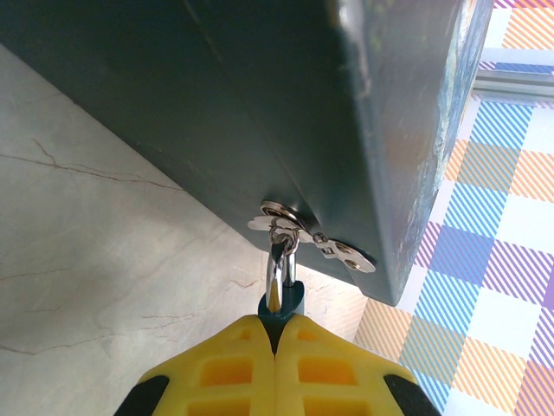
Prompt: From the camera, how far is point x=185, y=374?
Response: It's roughly 6.3 cm from the lens.

Prompt: I want the one farther from the camera, point x=140, y=90 or point x=400, y=209.
Response: I think point x=400, y=209.

Prompt: Estimate how far from the lens point x=483, y=289 is.
Response: Maybe 58.2 cm.

Prompt: Looking at this photo, what's the depth of point x=35, y=173?
Response: 7.8 cm from the camera.

Prompt: If I'm looking through this camera, how far away is point x=428, y=307?
Response: That's 60.6 cm.

Prompt: What's the distance from my viewpoint to point x=516, y=376?
Response: I'd estimate 53.3 cm.

Prompt: Distance from point x=483, y=289 to point x=516, y=376?
Response: Estimated: 13.6 cm.

